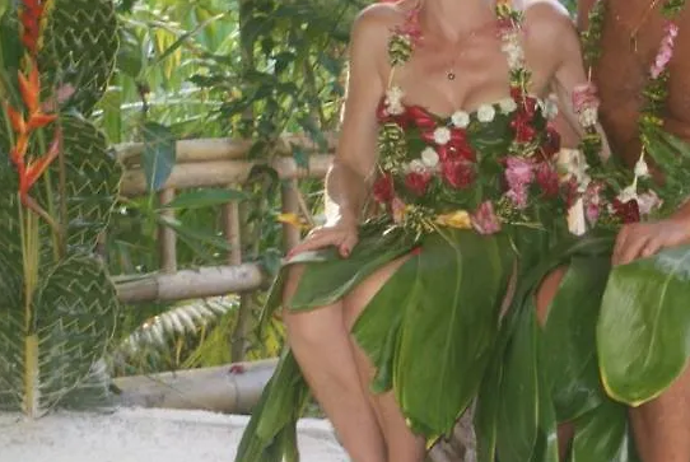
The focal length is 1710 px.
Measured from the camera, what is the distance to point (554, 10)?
10.1 feet

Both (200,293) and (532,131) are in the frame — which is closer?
(532,131)

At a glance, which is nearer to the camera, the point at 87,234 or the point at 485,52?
the point at 485,52

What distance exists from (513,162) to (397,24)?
0.35 m

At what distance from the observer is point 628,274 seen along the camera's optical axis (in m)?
2.66

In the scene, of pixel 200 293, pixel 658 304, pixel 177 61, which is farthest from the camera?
pixel 177 61

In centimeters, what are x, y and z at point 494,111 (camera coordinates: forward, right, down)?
(306, 27, -21)

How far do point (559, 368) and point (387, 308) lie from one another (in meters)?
0.34

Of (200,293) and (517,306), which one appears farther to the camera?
(200,293)

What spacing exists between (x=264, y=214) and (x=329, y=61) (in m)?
0.48

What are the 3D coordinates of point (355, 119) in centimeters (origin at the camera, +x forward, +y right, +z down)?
(317, 2, -21)

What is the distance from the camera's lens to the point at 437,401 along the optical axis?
2.89m

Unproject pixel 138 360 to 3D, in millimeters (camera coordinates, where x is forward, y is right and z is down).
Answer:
(4938, -586, 368)

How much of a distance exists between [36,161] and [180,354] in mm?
1547

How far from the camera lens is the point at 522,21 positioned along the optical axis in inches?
120

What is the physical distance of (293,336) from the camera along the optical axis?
3033 millimetres

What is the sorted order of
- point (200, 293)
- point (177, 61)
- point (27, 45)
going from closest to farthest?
point (27, 45), point (200, 293), point (177, 61)

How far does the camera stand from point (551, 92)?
3.09 metres

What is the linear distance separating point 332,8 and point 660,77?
1821 mm

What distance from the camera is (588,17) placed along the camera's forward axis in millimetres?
3116

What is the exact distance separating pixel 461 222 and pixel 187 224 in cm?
240

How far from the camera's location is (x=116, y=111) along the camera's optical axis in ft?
17.1

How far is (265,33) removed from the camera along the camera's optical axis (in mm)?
4651
